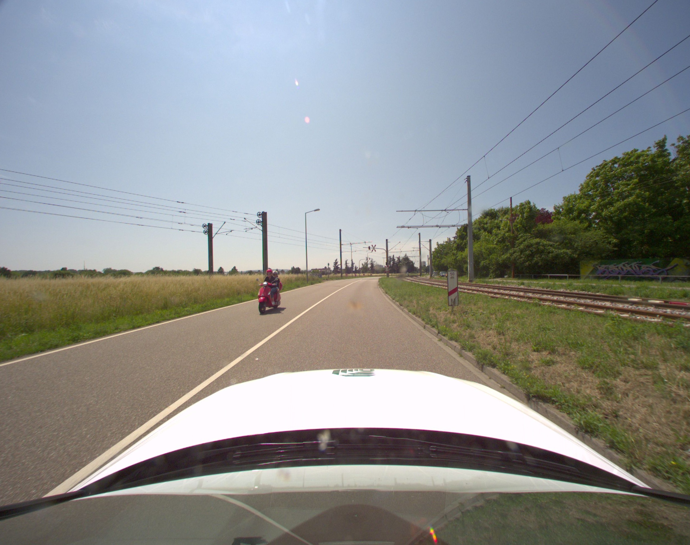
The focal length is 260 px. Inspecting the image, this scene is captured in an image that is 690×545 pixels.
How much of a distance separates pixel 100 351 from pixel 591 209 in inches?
1574

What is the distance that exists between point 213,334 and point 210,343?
820 mm

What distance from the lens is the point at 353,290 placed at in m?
19.8

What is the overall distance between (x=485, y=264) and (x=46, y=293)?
4246 centimetres

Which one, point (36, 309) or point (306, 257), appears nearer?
point (36, 309)

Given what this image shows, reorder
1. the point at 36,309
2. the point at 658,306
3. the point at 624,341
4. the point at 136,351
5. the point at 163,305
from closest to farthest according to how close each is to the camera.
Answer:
the point at 624,341 < the point at 136,351 < the point at 36,309 < the point at 658,306 < the point at 163,305

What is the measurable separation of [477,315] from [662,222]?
33.1 metres

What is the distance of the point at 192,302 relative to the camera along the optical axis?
12.2 meters

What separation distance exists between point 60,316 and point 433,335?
9.97 meters

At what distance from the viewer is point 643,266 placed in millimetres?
26239

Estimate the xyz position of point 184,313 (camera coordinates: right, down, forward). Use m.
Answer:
(-6.01, 1.54, 9.42)

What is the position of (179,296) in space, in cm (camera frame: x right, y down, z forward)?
(-815, 119, 1235)

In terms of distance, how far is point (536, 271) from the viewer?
3003 cm

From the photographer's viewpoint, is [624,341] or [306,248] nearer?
[624,341]

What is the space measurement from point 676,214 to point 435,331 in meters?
37.4

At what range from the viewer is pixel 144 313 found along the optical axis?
955 centimetres

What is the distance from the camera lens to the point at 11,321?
241 inches

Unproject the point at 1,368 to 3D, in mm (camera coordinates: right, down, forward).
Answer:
(-5654, 1561, 4185)

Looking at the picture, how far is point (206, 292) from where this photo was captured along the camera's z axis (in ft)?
43.9

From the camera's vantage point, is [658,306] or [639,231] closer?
[658,306]

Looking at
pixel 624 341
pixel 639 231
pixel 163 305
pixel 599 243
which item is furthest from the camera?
pixel 599 243

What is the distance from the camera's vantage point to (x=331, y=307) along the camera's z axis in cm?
1097

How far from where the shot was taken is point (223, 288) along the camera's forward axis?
14.9 meters
